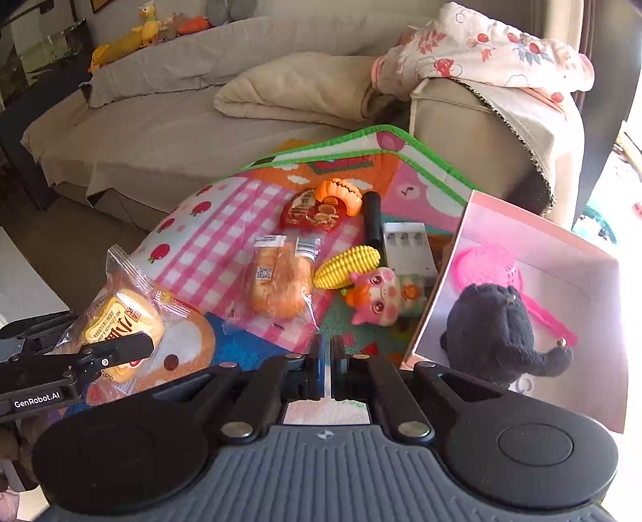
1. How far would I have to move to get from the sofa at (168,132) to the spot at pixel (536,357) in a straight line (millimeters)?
approx. 992 mm
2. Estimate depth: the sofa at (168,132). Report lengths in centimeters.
approx. 75.9 cm
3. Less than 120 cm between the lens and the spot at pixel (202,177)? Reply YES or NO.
YES
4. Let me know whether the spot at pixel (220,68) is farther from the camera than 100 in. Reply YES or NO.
NO
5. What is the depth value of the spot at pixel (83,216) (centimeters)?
approx. 125.6 cm
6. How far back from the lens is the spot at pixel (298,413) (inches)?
approx. 8.6 in
